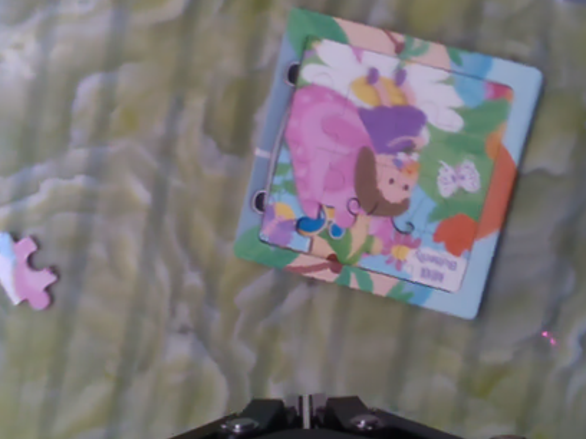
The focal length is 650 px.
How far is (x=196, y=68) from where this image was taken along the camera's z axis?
0.381 metres

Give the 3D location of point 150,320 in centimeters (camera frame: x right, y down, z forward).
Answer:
(-8.5, 6.1, 39.1)

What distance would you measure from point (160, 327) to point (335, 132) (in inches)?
6.14

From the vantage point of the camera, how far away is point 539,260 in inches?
14.84

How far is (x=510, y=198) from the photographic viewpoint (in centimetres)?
37.6

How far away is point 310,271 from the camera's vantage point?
0.380 m

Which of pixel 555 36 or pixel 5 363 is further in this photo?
pixel 5 363

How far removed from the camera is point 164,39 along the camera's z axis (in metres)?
0.381

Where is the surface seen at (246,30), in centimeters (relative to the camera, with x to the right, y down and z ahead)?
(-2.7, -10.9, 37.8)

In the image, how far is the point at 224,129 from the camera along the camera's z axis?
382 millimetres

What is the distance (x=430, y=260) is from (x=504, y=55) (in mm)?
126

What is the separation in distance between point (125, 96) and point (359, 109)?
0.448ft

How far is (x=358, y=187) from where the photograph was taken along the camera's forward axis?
37.5 centimetres

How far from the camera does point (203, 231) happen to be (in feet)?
1.266

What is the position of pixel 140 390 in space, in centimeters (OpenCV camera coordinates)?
(-9.2, 10.3, 39.4)

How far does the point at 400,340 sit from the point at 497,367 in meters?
0.060

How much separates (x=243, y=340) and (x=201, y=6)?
19.7 cm

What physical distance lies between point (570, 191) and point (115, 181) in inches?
10.50

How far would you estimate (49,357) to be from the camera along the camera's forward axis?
395 millimetres
